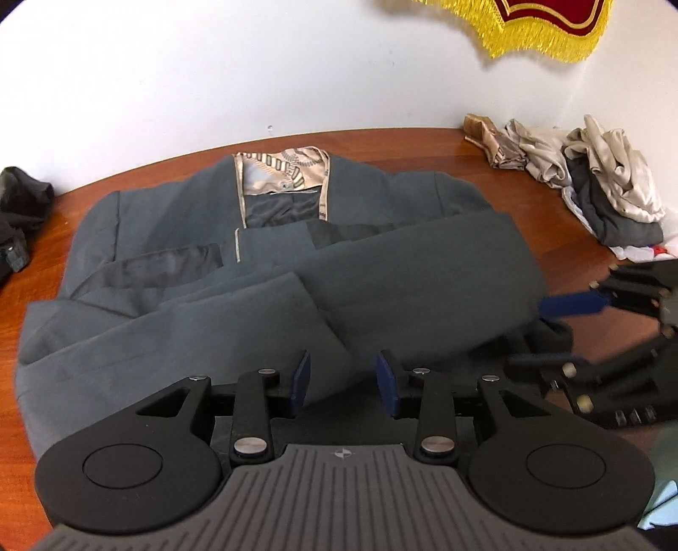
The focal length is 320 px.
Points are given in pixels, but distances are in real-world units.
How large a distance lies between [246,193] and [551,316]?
355 millimetres

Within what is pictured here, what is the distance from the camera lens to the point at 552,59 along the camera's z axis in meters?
0.522

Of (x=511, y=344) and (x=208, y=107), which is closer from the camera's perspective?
(x=511, y=344)

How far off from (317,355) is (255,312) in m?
0.053

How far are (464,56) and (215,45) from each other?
44.6cm

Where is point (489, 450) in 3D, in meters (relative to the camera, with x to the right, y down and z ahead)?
(0.032, 0.037, 0.057)

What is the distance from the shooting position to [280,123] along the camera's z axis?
0.473 meters

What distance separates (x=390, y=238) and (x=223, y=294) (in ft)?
0.553

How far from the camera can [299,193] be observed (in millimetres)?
385

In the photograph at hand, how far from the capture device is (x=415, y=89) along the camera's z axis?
0.507 m

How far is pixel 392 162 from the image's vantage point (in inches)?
19.36

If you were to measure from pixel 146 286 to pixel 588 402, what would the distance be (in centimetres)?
34.3

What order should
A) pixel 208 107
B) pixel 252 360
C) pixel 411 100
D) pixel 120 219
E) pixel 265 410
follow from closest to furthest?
pixel 265 410
pixel 252 360
pixel 120 219
pixel 208 107
pixel 411 100

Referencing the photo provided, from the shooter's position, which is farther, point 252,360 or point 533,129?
point 533,129

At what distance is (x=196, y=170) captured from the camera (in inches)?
16.45

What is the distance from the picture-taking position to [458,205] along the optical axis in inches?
14.89

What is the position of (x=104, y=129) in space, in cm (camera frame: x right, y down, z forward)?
(-35.5, -22.0, 33.2)

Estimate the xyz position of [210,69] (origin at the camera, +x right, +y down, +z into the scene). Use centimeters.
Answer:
(-18.9, -29.5, 35.0)

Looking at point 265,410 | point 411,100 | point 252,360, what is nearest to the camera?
point 265,410

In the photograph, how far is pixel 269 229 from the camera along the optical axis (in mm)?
341

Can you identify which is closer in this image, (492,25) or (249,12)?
(249,12)

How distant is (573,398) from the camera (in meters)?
0.119

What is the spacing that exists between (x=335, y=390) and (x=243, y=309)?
8.7 cm
